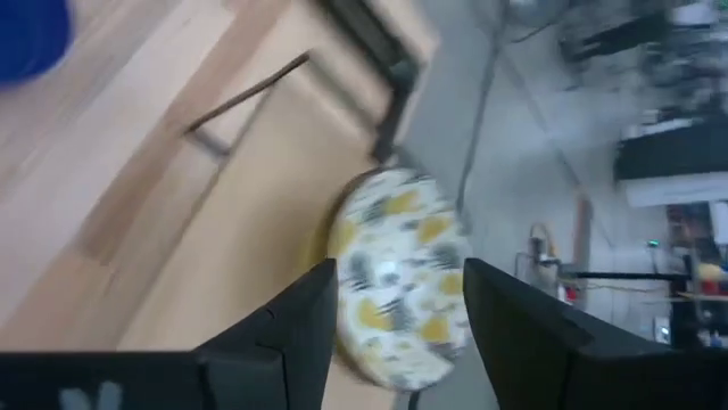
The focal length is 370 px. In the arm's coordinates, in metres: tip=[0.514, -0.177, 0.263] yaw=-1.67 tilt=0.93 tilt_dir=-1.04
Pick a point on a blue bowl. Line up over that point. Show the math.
Blue bowl: pixel (34, 18)
Where the gripper would land: (216, 263)
Gap right in the picture ≈ -0.073 m
Gap up in the picture ≈ 0.167 m
Picture right, in the arm's axes = (cos(yaw), sin(yaw)) = (cos(-1.67), sin(-1.67)) = (-0.099, -0.995)
Picture up, in the arm's axes = (-sin(yaw), cos(yaw)) = (0.995, -0.099)
Move = gap right × picture right + gap up × picture up = -0.073 × (-0.099, -0.995) + 0.167 × (0.995, -0.099) = (0.173, 0.056) m
Target = tip + move = (0.514, -0.177) + (0.173, 0.056) = (0.687, -0.121) m
Distance to move = √(0.173² + 0.056²) = 0.182 m
Lined up already (within 0.02 m)? 0.182 ≥ 0.02, so no
